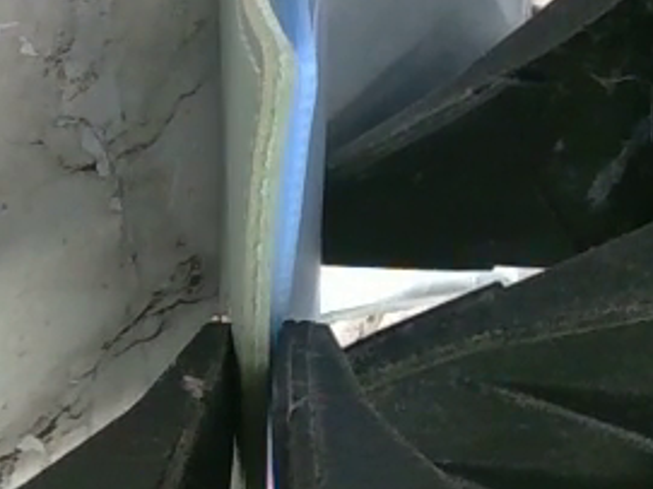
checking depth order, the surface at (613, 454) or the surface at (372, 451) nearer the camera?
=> the surface at (372, 451)
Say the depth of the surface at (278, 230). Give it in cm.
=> 13.8 cm
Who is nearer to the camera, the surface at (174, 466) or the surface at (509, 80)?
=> the surface at (174, 466)
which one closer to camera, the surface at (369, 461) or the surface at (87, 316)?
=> the surface at (369, 461)
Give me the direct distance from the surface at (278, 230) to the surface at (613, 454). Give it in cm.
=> 7.2 cm
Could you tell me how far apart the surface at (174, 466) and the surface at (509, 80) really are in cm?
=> 11.7 cm
